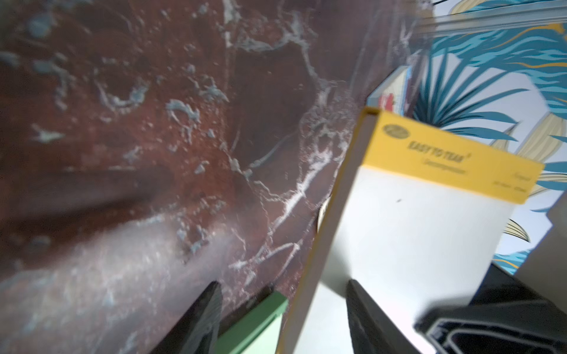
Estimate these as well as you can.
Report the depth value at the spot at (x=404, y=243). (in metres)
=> 0.094 m, roughly.
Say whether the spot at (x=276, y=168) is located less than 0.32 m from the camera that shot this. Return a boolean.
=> True
